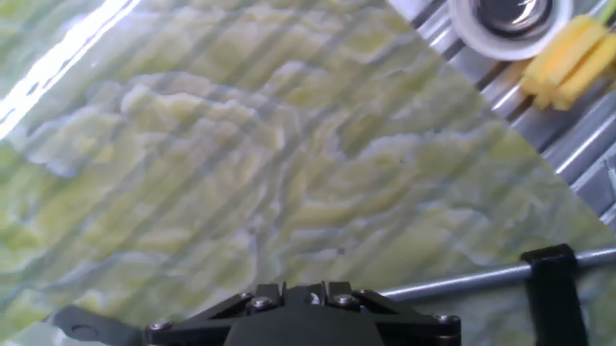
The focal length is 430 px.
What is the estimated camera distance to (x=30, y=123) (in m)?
0.372

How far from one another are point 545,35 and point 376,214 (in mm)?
203

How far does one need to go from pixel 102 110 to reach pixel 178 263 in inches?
5.77

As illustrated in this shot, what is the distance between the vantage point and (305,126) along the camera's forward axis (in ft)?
1.226

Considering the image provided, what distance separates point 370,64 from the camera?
37.4 centimetres

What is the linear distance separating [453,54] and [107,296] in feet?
1.189

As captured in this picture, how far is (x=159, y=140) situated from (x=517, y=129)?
0.307 metres

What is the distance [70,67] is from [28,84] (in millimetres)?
39

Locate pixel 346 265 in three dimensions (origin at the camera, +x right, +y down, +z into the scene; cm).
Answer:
(3.0, 8.4, 37.6)

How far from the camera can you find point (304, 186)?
374 millimetres

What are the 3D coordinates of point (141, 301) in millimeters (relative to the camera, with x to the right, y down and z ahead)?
(-145, 114, 374)

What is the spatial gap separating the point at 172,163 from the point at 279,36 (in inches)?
5.62

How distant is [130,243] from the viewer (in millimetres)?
374

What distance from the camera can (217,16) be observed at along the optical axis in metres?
0.372

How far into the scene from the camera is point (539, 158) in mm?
376

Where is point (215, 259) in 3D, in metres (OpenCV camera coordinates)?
(-0.082, 0.078, 0.374)

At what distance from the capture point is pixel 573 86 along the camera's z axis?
35.2 cm

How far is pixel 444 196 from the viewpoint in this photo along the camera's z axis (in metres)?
0.375
